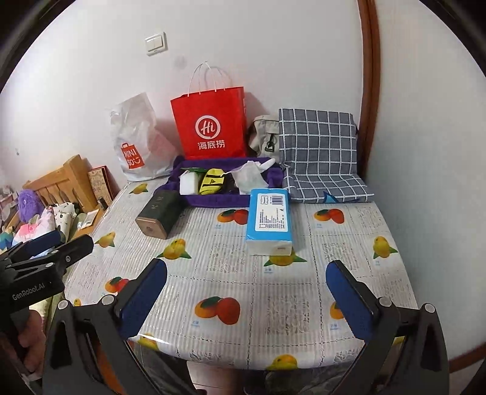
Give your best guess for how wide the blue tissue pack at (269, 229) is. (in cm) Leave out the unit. 8.7
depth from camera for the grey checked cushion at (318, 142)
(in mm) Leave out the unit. 531
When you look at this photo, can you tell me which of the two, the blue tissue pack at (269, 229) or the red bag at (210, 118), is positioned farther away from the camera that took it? red bag
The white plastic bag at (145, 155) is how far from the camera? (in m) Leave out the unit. 0.555
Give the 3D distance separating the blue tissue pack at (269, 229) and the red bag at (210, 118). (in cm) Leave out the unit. 41.4
